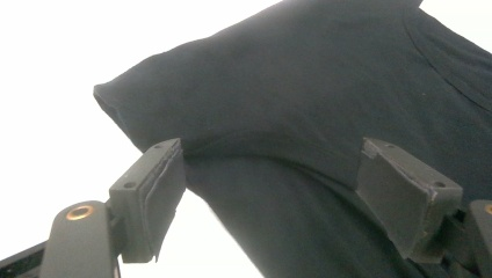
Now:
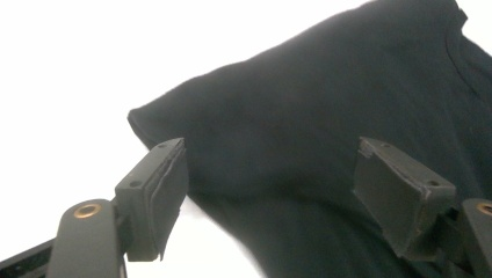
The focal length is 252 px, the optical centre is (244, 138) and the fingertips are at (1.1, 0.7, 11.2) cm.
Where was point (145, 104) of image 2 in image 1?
[111, 80]
